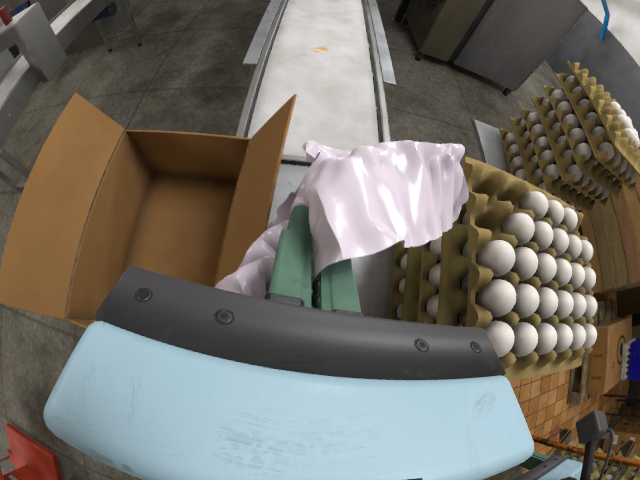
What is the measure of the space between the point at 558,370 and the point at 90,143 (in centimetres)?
81.9

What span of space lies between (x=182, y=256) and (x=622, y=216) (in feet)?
8.419

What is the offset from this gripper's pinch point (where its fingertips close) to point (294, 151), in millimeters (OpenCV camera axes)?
(-55, -199, 462)

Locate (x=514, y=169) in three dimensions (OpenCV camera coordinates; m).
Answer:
(0.590, -0.214, 0.656)

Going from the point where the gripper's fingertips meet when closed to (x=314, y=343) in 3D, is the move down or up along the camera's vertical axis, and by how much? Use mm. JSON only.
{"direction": "down", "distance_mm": 33}

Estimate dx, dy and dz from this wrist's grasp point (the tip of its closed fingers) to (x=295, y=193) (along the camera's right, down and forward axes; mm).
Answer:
(-12, -22, 31)

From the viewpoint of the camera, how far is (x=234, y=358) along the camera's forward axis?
4.9cm

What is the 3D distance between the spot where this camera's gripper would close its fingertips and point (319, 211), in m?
0.044

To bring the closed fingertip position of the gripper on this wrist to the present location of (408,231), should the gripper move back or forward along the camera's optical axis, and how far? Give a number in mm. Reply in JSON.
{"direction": "back", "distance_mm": 38}

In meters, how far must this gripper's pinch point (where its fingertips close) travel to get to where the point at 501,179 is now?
0.305

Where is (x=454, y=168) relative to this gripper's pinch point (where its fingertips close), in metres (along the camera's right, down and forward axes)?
(0.091, -0.036, 0.003)

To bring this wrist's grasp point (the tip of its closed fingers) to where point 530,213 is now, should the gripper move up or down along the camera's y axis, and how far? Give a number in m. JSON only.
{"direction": "up", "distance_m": 0.027}

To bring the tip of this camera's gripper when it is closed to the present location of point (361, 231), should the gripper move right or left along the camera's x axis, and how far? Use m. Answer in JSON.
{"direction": "right", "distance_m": 0.020}

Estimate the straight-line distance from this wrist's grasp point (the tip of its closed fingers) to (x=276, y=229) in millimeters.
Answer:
24

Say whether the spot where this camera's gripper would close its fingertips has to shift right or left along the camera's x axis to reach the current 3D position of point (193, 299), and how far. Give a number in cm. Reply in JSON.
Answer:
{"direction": "left", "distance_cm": 2.5}

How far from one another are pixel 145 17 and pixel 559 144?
3.339 meters

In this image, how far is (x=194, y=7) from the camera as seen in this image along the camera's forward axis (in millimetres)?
1758

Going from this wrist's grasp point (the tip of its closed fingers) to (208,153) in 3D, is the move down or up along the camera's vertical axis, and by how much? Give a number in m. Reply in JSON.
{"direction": "up", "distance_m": 0.146}

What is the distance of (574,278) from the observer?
27.8 cm

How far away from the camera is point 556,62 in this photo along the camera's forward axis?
8.701ft
